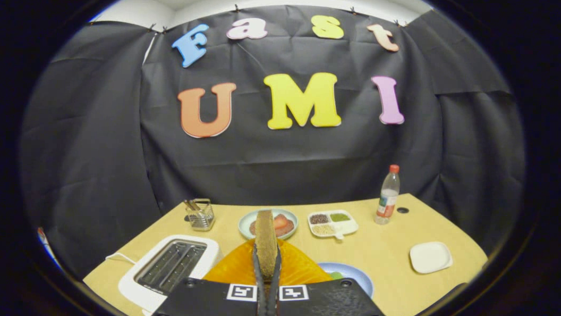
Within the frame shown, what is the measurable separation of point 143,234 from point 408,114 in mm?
1433

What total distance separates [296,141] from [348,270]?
65.3 cm

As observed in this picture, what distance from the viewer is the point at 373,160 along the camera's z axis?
81.0 centimetres

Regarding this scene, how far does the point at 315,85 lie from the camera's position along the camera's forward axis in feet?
2.504

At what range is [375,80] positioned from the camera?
2.384 feet

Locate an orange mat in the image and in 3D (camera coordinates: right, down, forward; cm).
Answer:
(295,266), at (1.0, 7.7, 8.6)

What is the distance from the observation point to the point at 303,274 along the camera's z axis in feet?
0.247

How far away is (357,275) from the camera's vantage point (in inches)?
10.08

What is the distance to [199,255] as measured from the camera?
198 millimetres

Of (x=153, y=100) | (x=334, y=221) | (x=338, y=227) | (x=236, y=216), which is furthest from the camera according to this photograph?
(x=153, y=100)

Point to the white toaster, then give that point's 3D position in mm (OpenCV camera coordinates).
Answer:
[168,269], at (-156, 179, 146)

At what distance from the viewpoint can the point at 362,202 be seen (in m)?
0.670

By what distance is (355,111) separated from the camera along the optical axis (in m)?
0.775

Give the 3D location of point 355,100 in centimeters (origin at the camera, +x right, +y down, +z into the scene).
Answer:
(38.4, -33.9, 76.7)

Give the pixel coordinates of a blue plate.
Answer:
[354, 277]

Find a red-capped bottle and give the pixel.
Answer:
[388, 195]

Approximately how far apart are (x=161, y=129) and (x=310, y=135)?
785 mm

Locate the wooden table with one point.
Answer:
(387,282)

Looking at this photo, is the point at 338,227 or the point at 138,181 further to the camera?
the point at 138,181

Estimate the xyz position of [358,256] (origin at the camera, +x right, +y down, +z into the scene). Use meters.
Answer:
(0.216, 0.299, 0.350)

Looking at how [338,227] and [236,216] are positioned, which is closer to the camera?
[338,227]

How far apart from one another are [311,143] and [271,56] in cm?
57.0

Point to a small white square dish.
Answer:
(430, 256)
